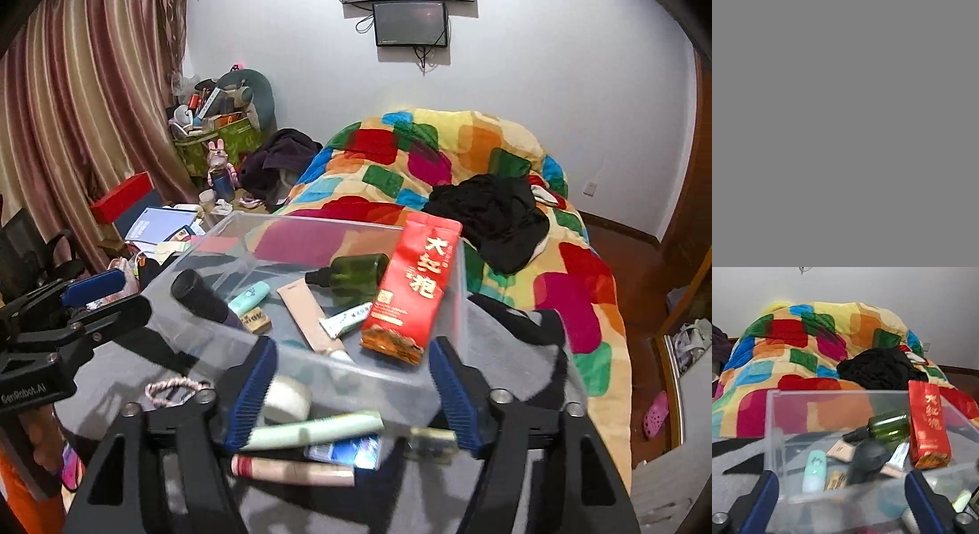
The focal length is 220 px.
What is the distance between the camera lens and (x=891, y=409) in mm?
327

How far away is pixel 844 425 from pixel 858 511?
156 millimetres

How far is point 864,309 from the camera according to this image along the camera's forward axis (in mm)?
894

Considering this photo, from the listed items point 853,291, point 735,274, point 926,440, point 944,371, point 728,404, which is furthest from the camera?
point 944,371

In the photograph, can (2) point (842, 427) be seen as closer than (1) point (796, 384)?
Yes

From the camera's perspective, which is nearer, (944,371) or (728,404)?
(728,404)

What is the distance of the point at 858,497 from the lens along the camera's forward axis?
163mm

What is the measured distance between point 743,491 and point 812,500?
0.105 m

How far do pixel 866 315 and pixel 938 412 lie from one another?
2.264 ft

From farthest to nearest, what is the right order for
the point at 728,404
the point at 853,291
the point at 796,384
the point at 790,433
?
the point at 853,291, the point at 796,384, the point at 728,404, the point at 790,433

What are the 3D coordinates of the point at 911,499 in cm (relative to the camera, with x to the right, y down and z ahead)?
(3.3, 4.9, 9.9)

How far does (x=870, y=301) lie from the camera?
5.512 feet

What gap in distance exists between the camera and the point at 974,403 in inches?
27.97

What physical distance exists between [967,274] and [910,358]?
1549mm

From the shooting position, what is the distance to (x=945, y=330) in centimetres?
196.3

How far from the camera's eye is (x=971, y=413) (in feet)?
2.213

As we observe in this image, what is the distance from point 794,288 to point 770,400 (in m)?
1.537

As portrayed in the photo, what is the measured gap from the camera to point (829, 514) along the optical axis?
0.167 m

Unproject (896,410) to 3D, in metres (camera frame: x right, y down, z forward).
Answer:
(0.073, 0.015, 0.315)

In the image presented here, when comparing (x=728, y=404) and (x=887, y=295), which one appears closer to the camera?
(x=728, y=404)

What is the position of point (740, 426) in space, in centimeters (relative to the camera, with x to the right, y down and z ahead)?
(-20.9, 4.9, 40.3)

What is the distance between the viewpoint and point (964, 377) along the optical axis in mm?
2249

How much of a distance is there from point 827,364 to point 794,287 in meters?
1.058
